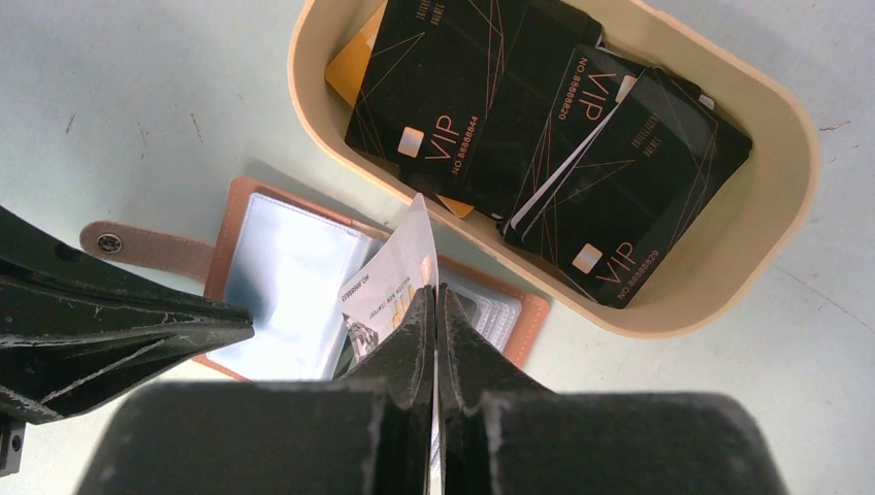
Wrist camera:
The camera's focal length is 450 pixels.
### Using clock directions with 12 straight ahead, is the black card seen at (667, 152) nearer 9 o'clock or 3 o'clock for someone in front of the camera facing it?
9 o'clock.

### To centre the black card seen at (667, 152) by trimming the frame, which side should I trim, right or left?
Left.

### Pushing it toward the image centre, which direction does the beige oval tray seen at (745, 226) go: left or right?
Left.

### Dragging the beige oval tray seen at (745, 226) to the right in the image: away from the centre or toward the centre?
Away from the centre.

